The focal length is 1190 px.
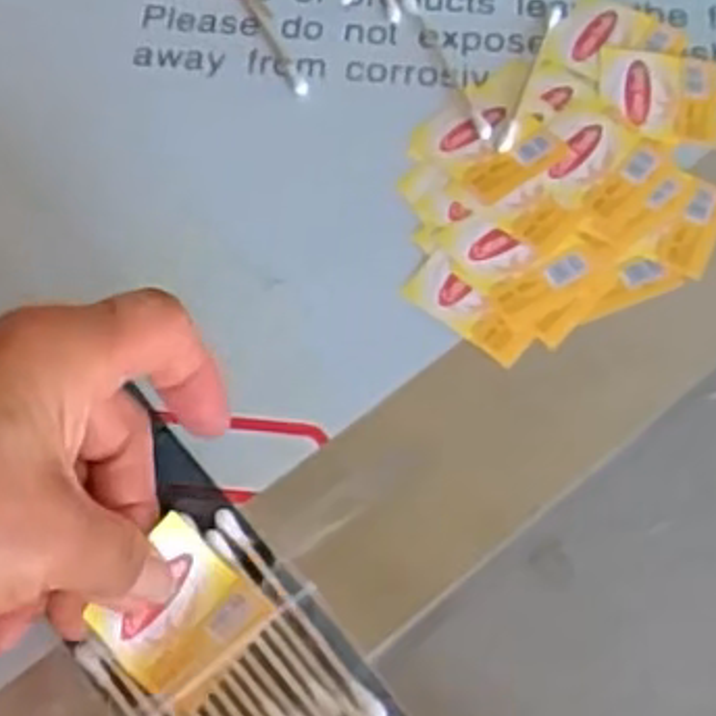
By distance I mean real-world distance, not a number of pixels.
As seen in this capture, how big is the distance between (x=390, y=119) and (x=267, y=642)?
0.19 m

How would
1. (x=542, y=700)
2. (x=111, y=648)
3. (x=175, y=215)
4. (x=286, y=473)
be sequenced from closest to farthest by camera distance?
(x=111, y=648)
(x=286, y=473)
(x=175, y=215)
(x=542, y=700)

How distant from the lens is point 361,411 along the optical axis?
37.0 cm

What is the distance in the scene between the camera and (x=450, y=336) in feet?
1.25

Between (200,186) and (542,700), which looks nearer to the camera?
(200,186)

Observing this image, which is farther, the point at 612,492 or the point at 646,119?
the point at 612,492

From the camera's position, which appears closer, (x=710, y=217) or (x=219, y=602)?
(x=219, y=602)

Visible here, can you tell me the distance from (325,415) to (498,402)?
0.175ft

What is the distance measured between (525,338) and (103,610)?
6.09 inches

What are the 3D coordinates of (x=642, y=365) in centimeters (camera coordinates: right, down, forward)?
(8.8, 0.2, 37.5)

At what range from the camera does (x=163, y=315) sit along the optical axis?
32.0 centimetres

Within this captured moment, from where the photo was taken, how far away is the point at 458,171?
40.8 cm

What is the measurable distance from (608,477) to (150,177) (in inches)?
20.73

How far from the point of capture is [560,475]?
0.36m

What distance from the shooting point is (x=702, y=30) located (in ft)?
1.46

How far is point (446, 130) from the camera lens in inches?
16.38

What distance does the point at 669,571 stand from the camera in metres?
0.83

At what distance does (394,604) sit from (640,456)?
1.781 feet

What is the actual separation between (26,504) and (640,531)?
0.64 metres

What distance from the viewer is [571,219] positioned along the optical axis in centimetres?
40.0

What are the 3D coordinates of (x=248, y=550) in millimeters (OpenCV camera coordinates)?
(-31, 55, 344)

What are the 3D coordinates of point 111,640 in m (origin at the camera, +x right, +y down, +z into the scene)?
(-0.067, 0.076, 0.325)

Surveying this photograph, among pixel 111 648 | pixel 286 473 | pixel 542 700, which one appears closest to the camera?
pixel 111 648
